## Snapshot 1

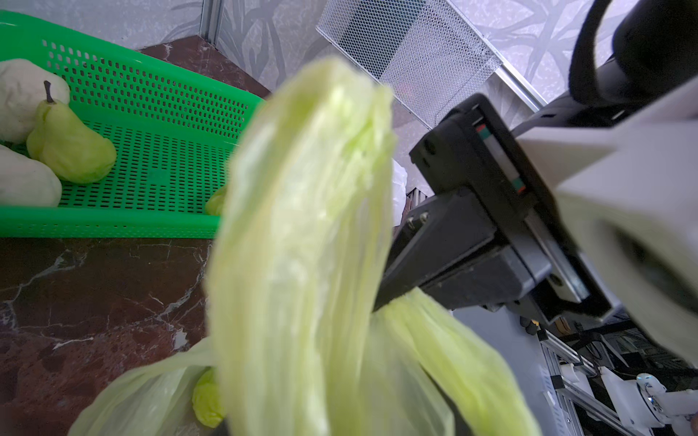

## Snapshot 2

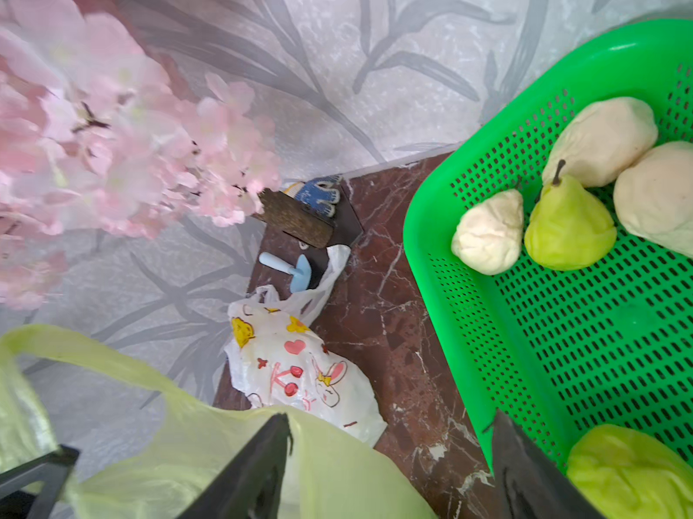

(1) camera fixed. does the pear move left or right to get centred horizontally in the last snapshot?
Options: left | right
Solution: left
